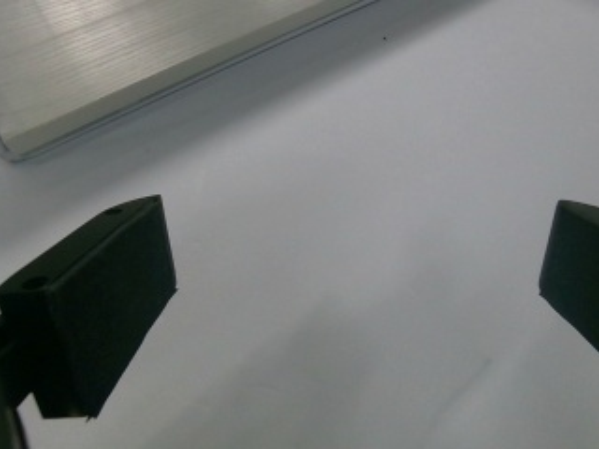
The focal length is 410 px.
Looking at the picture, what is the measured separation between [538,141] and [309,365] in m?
0.150

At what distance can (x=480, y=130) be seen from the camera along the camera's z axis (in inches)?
7.57

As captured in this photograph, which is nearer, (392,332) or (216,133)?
(392,332)

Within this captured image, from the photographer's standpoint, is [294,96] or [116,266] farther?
[294,96]

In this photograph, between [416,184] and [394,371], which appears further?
[416,184]

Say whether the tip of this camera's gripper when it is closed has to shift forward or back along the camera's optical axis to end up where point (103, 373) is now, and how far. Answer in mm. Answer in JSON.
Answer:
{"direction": "back", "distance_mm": 38}

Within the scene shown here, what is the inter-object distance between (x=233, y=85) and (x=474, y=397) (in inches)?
7.25

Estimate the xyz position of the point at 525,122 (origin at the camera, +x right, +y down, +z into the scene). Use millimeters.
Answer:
(113, -51, 194)

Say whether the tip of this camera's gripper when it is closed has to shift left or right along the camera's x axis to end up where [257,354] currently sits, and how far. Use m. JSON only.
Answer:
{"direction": "left", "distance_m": 0.033}

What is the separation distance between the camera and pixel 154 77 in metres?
0.205

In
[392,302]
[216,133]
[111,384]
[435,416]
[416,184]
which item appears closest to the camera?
[111,384]

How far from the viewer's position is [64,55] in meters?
0.216

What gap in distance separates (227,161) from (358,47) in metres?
0.109

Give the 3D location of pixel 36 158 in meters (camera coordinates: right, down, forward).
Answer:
(-0.122, -0.031, 0.196)

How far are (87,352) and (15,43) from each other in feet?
0.736

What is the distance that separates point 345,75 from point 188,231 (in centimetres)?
12.1

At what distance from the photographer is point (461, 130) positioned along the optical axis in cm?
19.3

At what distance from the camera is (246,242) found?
0.163 m

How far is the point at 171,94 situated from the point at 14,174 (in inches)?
3.18

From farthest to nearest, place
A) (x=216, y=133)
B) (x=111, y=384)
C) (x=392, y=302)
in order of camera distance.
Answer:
(x=216, y=133) → (x=392, y=302) → (x=111, y=384)

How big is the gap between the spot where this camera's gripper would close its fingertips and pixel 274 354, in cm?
5.3

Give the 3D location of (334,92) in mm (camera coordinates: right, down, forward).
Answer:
(19, -69, 212)

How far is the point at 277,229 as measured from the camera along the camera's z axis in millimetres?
166

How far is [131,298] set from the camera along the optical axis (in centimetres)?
8.2

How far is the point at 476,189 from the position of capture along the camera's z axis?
17.2 cm

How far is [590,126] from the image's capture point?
0.191 meters

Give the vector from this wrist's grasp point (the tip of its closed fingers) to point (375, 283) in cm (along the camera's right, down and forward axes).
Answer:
(1.0, 1.6, 3.9)
